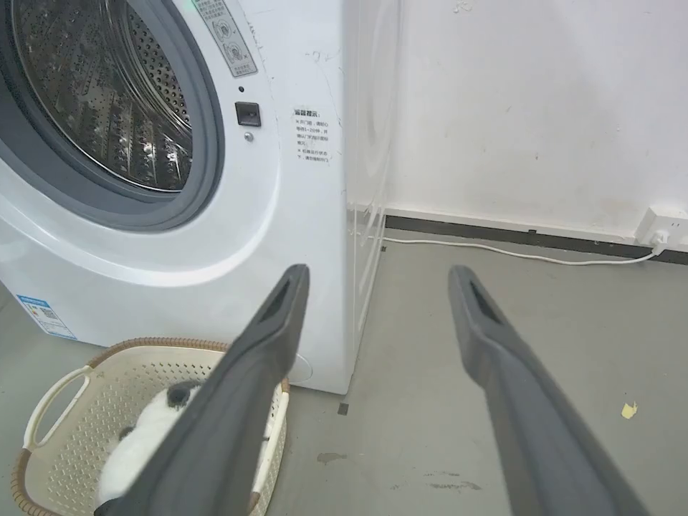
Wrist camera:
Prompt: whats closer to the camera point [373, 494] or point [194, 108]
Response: Point [194, 108].

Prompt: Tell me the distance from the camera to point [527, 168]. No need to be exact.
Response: Approximately 795 mm.

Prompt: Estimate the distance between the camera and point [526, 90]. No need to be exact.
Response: Approximately 699 mm.

